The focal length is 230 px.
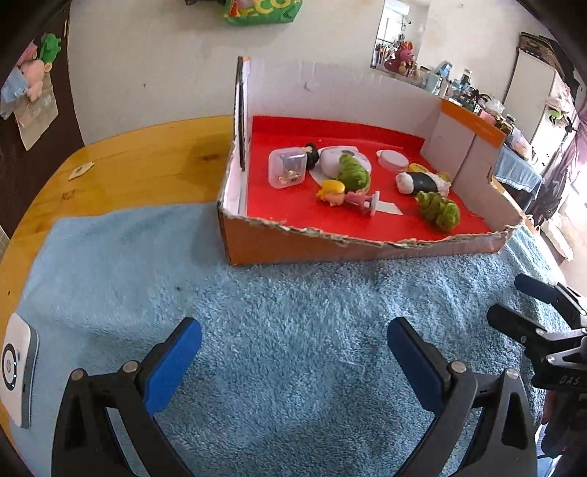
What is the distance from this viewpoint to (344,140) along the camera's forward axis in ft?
0.892

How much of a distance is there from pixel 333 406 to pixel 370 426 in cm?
2.5

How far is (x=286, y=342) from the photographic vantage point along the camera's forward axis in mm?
114

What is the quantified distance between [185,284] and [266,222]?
0.069 m

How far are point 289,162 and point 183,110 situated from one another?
1.184 m

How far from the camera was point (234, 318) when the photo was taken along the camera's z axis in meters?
0.119

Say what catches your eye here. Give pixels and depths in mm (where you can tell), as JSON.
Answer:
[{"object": "cardboard box", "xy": [367, 242], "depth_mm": 105}, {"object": "doll", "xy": [343, 195], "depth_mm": 171}, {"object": "clear tub", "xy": [287, 167]}]

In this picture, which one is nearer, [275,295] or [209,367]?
[209,367]

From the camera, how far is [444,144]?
0.242m

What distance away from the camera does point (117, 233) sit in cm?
14.3

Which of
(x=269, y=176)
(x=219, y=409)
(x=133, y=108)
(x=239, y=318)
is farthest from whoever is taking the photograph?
(x=133, y=108)

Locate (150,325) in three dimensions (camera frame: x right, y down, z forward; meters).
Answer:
(-0.084, 0.041, 0.108)

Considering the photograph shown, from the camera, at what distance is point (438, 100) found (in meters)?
0.218

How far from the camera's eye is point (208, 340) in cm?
10.9

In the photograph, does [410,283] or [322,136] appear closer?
[410,283]

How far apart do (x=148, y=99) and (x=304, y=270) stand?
1334 millimetres

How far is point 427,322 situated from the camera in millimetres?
127

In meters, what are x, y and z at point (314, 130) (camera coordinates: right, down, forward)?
(0.026, -0.161, 0.258)
